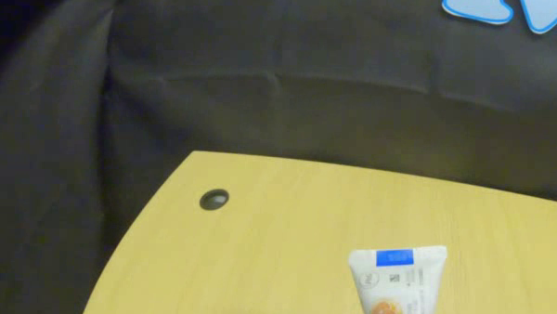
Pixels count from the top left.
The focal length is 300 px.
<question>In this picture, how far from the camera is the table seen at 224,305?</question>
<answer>37.4 cm</answer>
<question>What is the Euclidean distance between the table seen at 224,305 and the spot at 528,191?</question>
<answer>65.2 cm</answer>
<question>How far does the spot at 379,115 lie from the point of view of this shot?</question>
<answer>56.9 cm</answer>
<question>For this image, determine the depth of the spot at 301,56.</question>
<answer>59.5 cm</answer>
